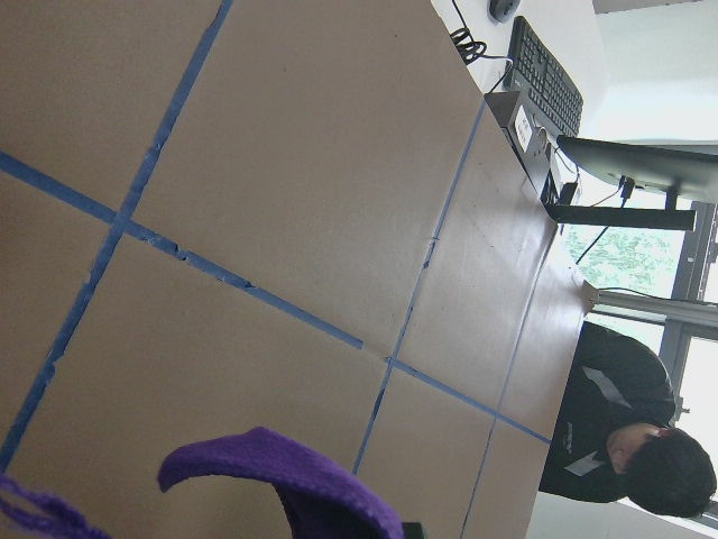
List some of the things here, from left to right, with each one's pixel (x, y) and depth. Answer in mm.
black coiled cable: [470, 49], 782 mm
black computer keyboard: [559, 102], 1204 mm
computer monitor: [693, 175], 867 mm

